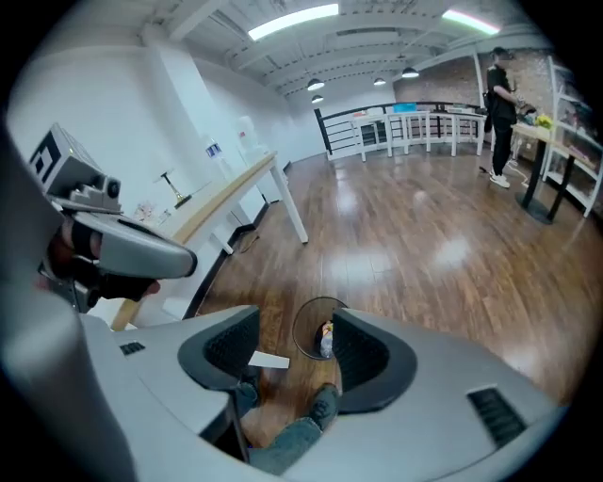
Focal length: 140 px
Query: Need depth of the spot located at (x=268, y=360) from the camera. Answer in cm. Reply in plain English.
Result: Its depth is about 48.0 centimetres.
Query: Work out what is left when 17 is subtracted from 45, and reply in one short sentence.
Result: Subtracting 17 from 45 leaves 28.
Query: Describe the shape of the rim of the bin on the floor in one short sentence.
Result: The bin's rim is round.
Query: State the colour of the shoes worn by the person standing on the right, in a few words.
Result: Mostly white
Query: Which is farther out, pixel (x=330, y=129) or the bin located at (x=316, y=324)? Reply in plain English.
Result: Pixel (x=330, y=129), it's more distant.
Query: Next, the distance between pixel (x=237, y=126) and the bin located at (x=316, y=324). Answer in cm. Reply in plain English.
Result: ~227.5 centimetres
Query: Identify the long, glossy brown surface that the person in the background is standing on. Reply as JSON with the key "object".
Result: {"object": "wooden floor"}
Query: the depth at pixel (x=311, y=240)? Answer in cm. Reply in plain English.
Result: It's roughly 122.7 centimetres from the lens.
